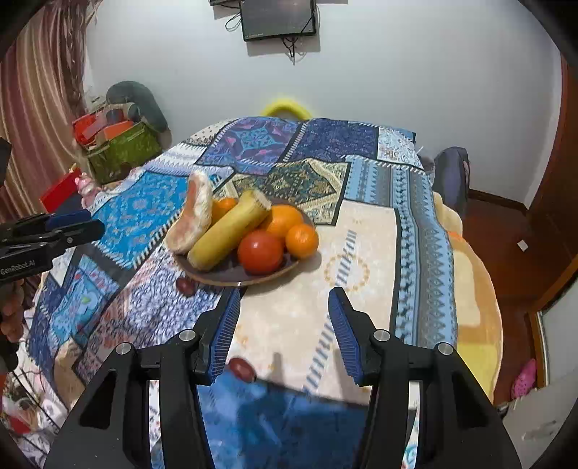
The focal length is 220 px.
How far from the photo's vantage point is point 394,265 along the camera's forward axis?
0.251 m

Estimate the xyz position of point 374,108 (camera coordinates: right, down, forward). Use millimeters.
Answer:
(536, -756, 1056)

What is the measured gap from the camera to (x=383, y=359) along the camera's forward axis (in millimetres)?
65

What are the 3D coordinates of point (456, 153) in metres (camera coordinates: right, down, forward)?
(1.012, -0.494, 0.928)

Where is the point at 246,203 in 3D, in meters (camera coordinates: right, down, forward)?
(-0.038, -0.039, 0.242)

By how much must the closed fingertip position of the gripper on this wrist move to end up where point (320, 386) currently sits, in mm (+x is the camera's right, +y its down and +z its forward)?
(35, 100, 42)

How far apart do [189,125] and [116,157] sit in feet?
1.875

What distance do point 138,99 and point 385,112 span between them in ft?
5.333

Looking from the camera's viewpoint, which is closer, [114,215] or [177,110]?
[114,215]

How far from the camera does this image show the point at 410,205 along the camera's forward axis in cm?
34.9

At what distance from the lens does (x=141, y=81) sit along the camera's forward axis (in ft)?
3.626

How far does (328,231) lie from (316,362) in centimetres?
17.9

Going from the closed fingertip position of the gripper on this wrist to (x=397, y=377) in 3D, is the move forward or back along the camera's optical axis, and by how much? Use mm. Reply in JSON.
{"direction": "back", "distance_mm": 76}

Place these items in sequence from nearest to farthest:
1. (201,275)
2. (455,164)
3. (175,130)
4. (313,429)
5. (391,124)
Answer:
(313,429) < (201,275) < (455,164) < (391,124) < (175,130)

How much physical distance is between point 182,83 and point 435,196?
5.144ft

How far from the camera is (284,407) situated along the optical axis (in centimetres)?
16.1

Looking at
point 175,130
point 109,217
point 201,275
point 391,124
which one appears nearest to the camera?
point 201,275

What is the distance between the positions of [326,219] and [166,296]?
0.250 metres

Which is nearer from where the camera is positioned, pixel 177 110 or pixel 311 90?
pixel 311 90

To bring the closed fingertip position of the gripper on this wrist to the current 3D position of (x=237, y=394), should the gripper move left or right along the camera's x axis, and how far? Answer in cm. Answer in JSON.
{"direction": "left", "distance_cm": 4.3}

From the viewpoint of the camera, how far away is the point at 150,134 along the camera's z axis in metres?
1.325

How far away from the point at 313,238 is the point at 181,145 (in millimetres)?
496

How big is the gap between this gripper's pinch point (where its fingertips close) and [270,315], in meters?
0.108

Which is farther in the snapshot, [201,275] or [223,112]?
[223,112]

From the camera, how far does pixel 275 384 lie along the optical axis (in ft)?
0.582

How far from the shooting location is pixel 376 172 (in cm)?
40.6

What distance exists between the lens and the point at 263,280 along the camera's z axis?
0.234 meters
